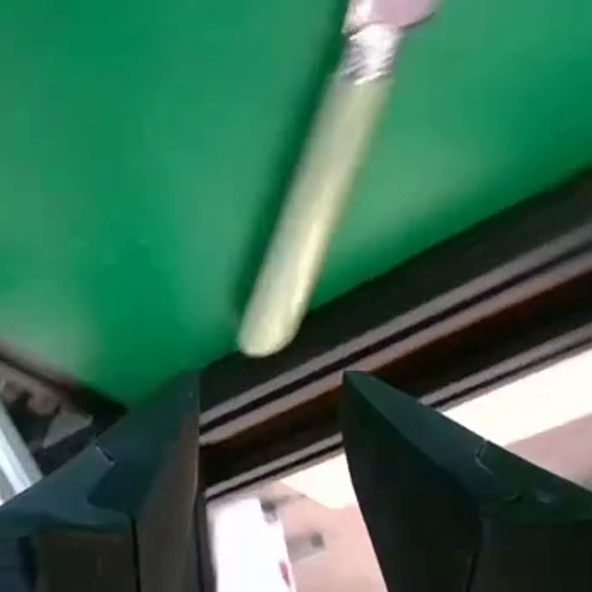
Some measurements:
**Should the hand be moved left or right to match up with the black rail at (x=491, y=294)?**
Right

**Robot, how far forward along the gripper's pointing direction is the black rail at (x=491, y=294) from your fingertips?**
Roughly 7.2 cm

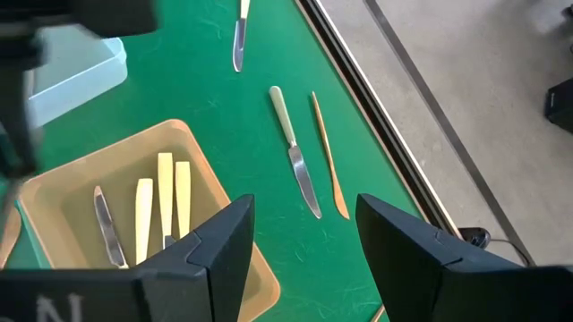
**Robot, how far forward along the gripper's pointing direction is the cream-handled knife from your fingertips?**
Roughly 33.5 cm

